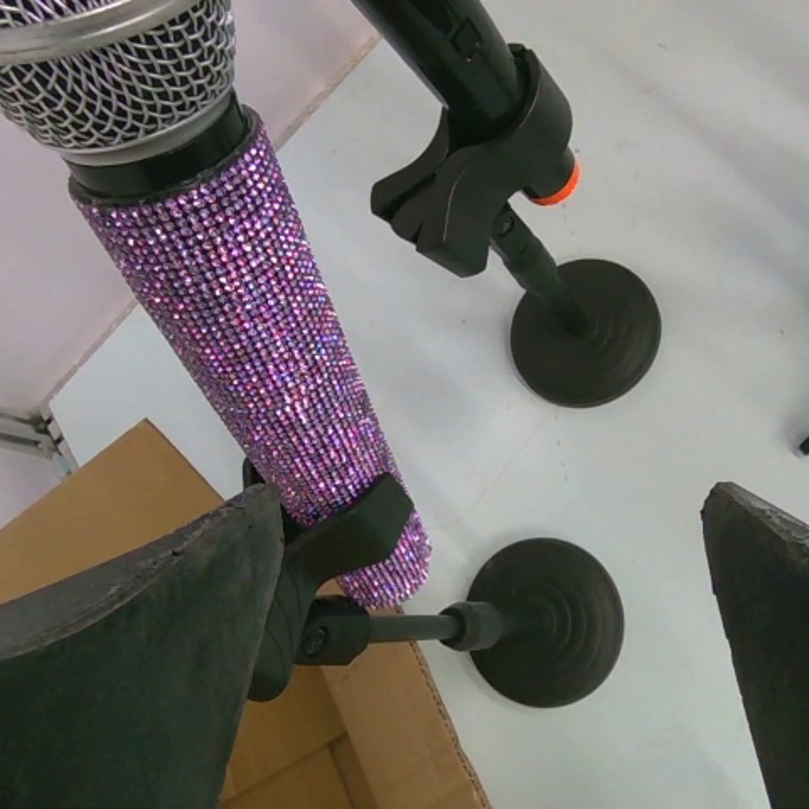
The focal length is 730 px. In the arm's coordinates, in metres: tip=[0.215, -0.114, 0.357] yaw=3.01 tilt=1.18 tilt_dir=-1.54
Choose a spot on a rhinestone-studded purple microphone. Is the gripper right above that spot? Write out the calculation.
Rhinestone-studded purple microphone: pixel (251, 336)
Spot straight below the gripper: (704, 574)
Gap right in the picture: about -0.055 m
Gap up in the picture: about 0.039 m
Picture right, in the arm's axes = (cos(yaw), sin(yaw)) = (cos(3.01), sin(3.01)) = (-0.991, 0.131)
Picture up, in the arm's axes = (-sin(yaw), cos(yaw)) = (-0.131, -0.991)
Move = gap right * picture right + gap up * picture up = -0.055 * (-0.991, 0.131) + 0.039 * (-0.131, -0.991) = (0.049, -0.046) m
Goal = tip + move = (0.215, -0.114) + (0.049, -0.046) = (0.264, -0.160) m
Distance to move = sqrt(0.049^2 + (-0.046)^2) = 0.067 m
Lined up (within 0.02 m)? 0.067 >= 0.02, so no
